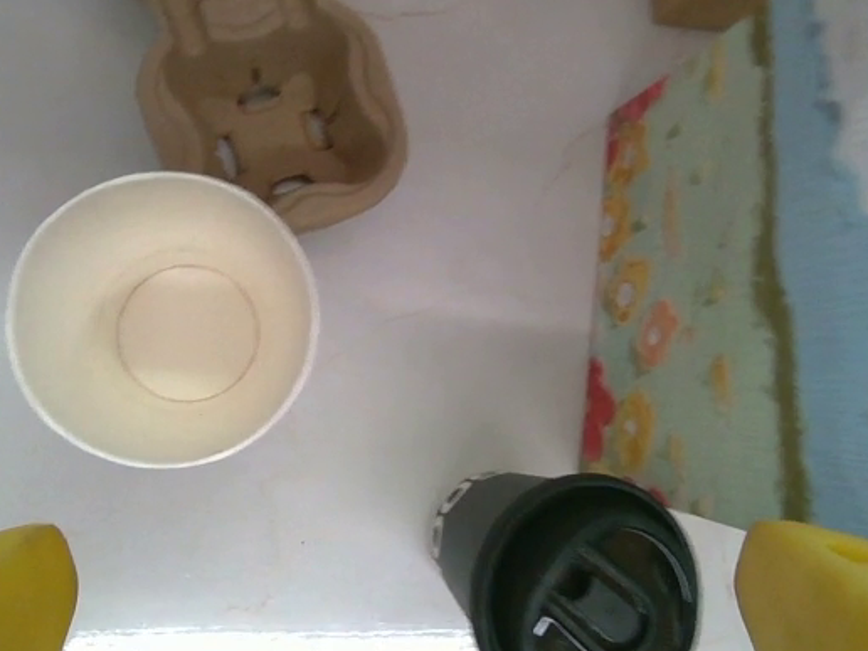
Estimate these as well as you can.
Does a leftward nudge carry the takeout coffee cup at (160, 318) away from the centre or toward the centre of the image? away from the centre
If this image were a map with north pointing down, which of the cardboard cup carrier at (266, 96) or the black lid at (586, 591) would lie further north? the black lid
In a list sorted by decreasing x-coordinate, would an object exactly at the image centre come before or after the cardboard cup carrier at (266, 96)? before
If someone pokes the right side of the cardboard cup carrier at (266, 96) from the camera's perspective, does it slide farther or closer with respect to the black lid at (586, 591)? farther
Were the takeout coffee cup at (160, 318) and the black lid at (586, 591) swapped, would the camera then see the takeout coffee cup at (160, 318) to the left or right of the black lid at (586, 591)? right
